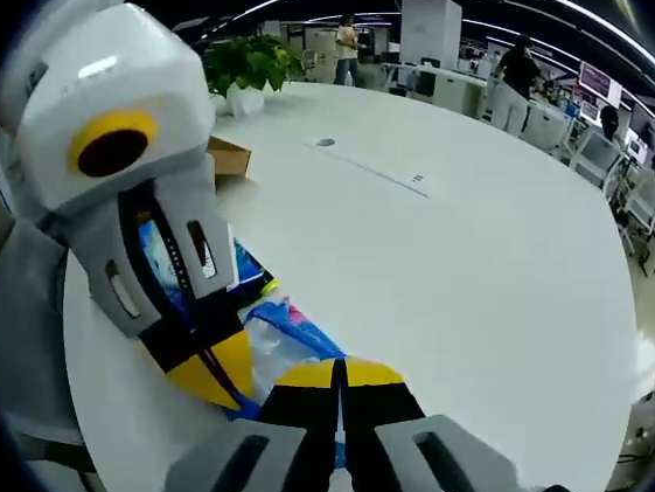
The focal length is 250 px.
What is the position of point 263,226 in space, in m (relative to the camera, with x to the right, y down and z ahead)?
(-0.082, -0.026, 0.307)

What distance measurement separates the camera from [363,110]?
659 mm

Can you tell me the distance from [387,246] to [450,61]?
5642 mm

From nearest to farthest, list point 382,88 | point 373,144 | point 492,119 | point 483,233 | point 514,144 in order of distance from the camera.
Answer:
point 483,233 → point 373,144 → point 514,144 → point 492,119 → point 382,88

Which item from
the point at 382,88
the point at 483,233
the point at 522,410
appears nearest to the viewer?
the point at 522,410

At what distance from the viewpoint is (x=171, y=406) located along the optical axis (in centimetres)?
15.2

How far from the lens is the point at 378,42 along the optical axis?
167.53 inches

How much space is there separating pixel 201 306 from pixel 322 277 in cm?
15.6

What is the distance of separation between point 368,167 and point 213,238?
0.341 metres

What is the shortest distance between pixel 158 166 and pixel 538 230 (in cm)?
44.1

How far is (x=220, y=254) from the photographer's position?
4.17 inches

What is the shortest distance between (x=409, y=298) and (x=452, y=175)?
0.270m

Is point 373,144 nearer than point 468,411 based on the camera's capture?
No

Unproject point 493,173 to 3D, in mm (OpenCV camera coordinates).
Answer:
(325, -146, 390)

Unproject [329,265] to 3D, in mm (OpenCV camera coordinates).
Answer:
(2, 21, 257)

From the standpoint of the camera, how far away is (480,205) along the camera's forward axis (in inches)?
12.57

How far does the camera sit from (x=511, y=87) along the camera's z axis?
1430 mm

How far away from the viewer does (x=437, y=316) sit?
0.207 metres

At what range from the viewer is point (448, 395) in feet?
0.506

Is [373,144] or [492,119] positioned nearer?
[373,144]

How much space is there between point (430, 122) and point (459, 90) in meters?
2.400

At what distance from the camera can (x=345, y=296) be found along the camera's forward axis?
0.230 metres

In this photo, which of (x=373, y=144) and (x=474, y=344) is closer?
(x=474, y=344)
